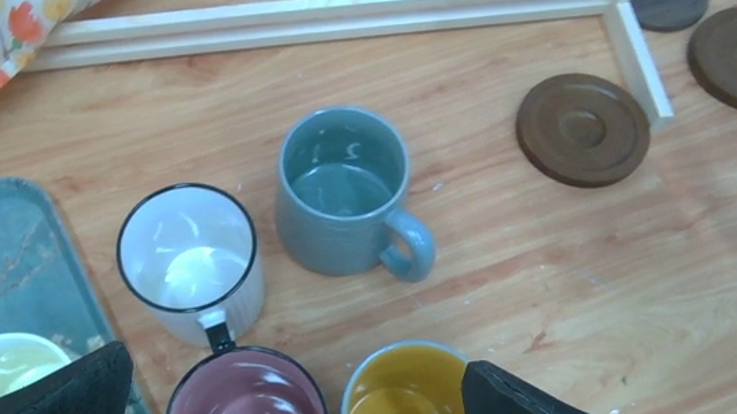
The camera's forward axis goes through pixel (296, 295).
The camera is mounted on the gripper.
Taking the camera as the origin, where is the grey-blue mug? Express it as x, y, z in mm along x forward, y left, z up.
(381, -31, 48)
